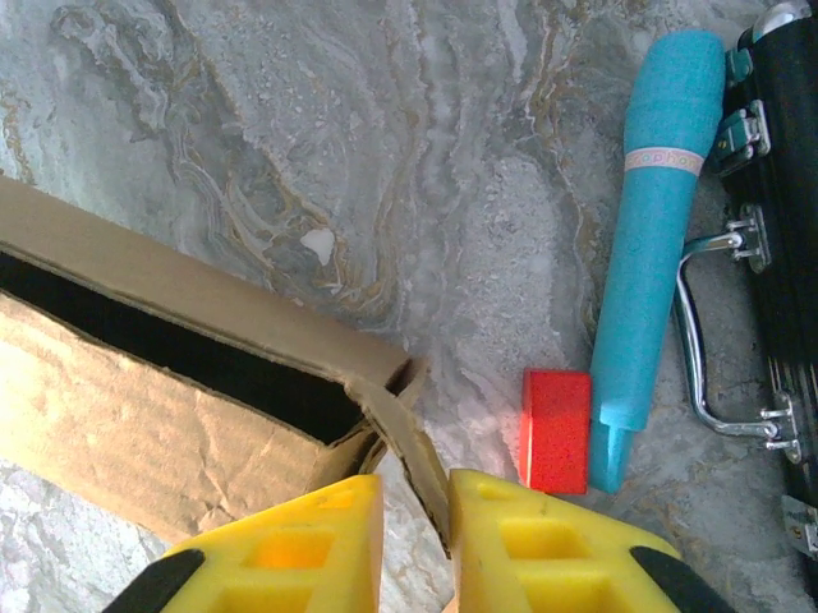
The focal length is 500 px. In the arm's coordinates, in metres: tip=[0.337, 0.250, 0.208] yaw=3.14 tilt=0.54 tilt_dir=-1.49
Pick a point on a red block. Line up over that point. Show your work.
Red block: pixel (555, 431)
Spot straight below the gripper: (431, 402)
Gap right in the image: about 0.062 m
Gap up in the image: about -0.012 m
Image right, in the arm's axes = (cos(yaw), sin(yaw)) = (cos(3.14), sin(3.14)) = (-1.000, 0.002)
Image up, in the arm's axes = (-sin(yaw), cos(yaw)) = (-0.002, -1.000)
Move = gap right * image right + gap up * image up = 0.062 * (-1.000, 0.002) + (-0.012) * (-0.002, -1.000) = (-0.062, 0.012) m
Goal = tip + move = (0.337, 0.250) + (-0.062, 0.012) = (0.275, 0.262) m
Length of the move = sqrt((-0.062)^2 + 0.012^2) = 0.063 m
Lined up to begin with (within 0.02 m)? 0.063 >= 0.02, so no
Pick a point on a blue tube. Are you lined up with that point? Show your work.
Blue tube: pixel (674, 109)
Spot straight below the gripper: (431, 402)
Gap right in the image: about 0.123 m
Gap up in the image: about 0.144 m
Image right, in the arm's axes = (cos(yaw), sin(yaw)) = (cos(3.14), sin(3.14)) = (-1.000, 0.002)
Image up, in the arm's axes = (-sin(yaw), cos(yaw)) = (-0.002, -1.000)
Move = gap right * image right + gap up * image up = 0.123 * (-1.000, 0.002) + 0.144 * (-0.002, -1.000) = (-0.123, -0.144) m
Goal = tip + move = (0.337, 0.250) + (-0.123, -0.144) = (0.214, 0.106) m
Length of the move = sqrt((-0.123)^2 + (-0.144)^2) = 0.189 m
Lined up (within 0.02 m)? 0.189 >= 0.02, so no
